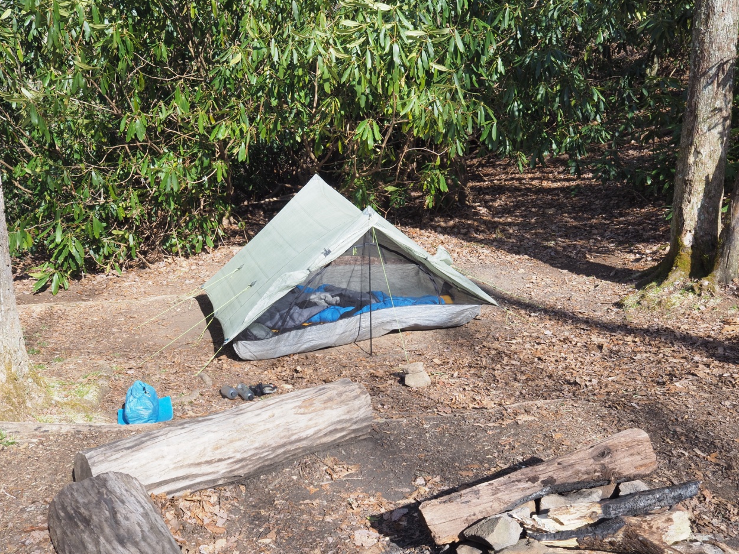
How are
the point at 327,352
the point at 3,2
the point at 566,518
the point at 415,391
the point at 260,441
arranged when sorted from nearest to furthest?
the point at 566,518 → the point at 260,441 → the point at 415,391 → the point at 327,352 → the point at 3,2

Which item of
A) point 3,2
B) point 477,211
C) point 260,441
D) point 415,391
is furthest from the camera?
point 477,211

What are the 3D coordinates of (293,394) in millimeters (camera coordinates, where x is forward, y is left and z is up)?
(4134, 518, -796)

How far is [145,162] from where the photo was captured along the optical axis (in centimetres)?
882

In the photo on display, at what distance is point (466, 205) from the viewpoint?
12.2m

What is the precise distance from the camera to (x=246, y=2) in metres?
7.79

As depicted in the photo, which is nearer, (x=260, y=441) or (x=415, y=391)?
(x=260, y=441)

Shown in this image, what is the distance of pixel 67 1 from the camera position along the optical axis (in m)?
6.20

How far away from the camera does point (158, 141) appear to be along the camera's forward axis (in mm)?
9758

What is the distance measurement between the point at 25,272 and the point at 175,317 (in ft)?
13.5

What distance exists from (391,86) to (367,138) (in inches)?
27.9

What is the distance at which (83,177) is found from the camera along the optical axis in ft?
30.3

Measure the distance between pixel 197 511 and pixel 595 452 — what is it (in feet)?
7.59

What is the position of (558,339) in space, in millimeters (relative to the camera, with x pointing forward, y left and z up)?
(6470, -2010, -660)

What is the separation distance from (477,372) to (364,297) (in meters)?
1.63

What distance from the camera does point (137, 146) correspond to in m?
9.74

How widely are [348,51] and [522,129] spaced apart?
3.54 metres

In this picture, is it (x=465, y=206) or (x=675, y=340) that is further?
(x=465, y=206)

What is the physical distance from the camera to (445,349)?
6.52 meters

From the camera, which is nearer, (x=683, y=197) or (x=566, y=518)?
(x=566, y=518)

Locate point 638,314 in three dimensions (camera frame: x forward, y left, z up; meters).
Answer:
(6.73, -2.96, -0.42)

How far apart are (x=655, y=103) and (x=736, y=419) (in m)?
7.10

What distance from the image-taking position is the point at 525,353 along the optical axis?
620 cm
